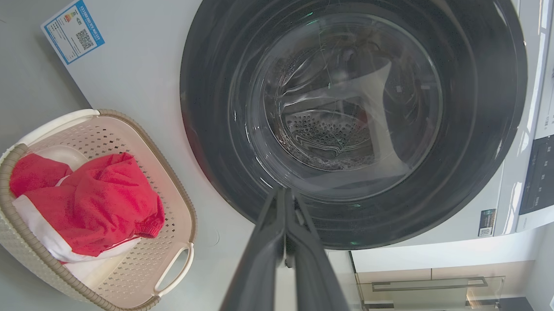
So how far away from us is the door at pixel (351, 111) in this picture?
1: 22 inches
2: 33 inches
3: 15 inches
3
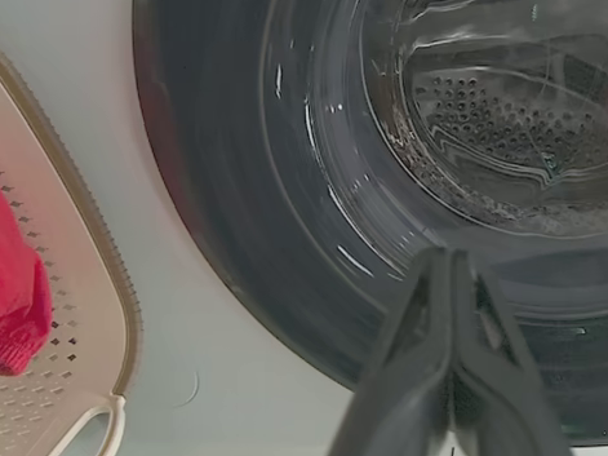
So how far away from us is the basket at pixel (61, 176) in this picture?
1: 42 inches
2: 18 inches
3: 27 inches
2
